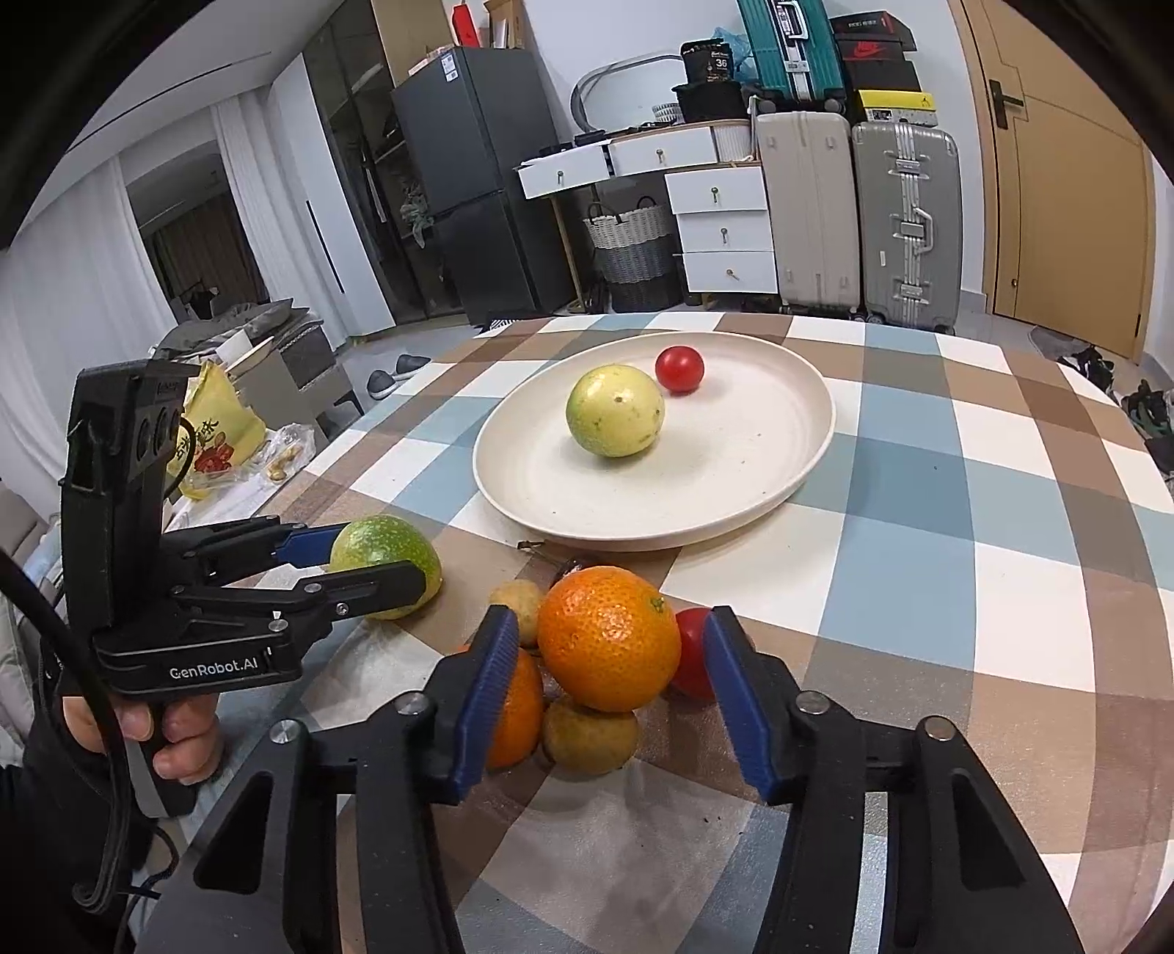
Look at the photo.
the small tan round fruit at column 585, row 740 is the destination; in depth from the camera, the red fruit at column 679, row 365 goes closer
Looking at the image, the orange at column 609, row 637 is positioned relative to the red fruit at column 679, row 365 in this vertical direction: down.
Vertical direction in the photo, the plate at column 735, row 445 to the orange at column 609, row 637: down.
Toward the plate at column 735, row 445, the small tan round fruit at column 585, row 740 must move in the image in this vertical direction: up.
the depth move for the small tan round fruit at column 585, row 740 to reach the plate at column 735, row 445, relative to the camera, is farther
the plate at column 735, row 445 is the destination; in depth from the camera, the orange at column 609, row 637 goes farther
